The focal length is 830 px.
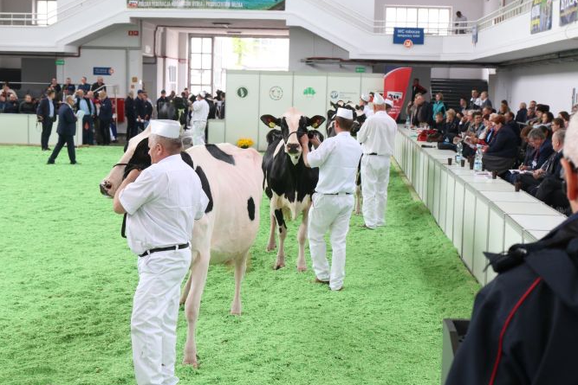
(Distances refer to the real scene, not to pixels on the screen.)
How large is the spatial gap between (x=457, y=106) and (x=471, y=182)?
26266 mm

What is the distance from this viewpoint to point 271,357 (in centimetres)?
674

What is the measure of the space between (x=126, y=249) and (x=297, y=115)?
3309 mm

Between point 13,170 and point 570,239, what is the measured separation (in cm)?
1978

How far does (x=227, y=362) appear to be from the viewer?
259 inches

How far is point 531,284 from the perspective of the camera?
175 cm

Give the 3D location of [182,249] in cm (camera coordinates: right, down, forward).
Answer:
(-71, 38, 550)

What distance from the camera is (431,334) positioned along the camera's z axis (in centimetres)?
755

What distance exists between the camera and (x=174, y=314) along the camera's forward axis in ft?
18.4

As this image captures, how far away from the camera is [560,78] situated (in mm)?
23639

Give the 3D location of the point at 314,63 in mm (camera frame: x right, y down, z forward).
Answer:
(1050, -5384, 34644)

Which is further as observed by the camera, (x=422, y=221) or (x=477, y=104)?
(x=477, y=104)

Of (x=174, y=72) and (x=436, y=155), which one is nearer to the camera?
(x=436, y=155)

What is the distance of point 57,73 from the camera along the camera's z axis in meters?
34.5

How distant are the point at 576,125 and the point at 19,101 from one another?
31092 millimetres

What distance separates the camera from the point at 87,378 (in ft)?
20.1

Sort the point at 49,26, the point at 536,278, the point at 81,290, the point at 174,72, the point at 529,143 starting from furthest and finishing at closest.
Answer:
the point at 174,72
the point at 49,26
the point at 529,143
the point at 81,290
the point at 536,278

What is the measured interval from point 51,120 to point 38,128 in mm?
2981

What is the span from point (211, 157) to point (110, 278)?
3.14m

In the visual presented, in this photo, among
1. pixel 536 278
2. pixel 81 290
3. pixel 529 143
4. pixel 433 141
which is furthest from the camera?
pixel 433 141

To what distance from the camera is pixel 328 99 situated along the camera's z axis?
27395 mm

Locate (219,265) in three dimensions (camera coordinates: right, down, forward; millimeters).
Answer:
(-891, 936, 10652)

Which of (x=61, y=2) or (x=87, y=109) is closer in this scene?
(x=87, y=109)
